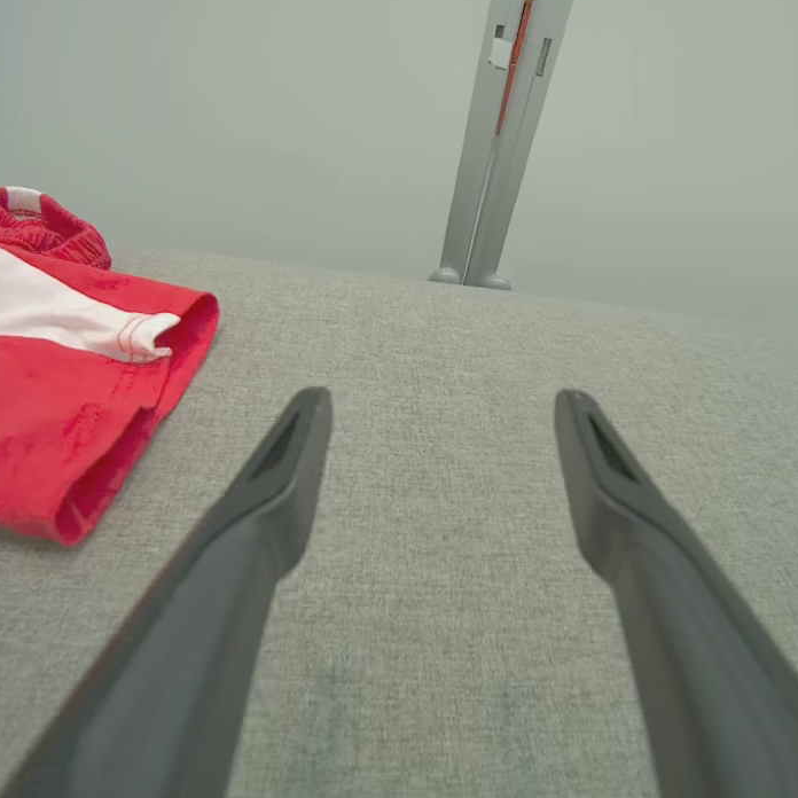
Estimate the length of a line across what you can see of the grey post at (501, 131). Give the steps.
True size ≈ 7.5 cm
Endpoints: (466, 124), (534, 138)
Size in the image = sqrt((534 - 466)^2 + (138 - 124)^2) = 69 px
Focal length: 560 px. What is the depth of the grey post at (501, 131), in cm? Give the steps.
Distance = focal length * true size / size in the image = 560 * 7.5 / 69 = 60.9 cm
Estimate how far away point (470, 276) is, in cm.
69.5
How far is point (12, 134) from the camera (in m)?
0.561
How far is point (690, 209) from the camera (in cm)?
66.1
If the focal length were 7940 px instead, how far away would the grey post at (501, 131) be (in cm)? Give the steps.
Distance = focal length * true size / size in the image = 7940 * 7.5 / 69 = 863.0 cm
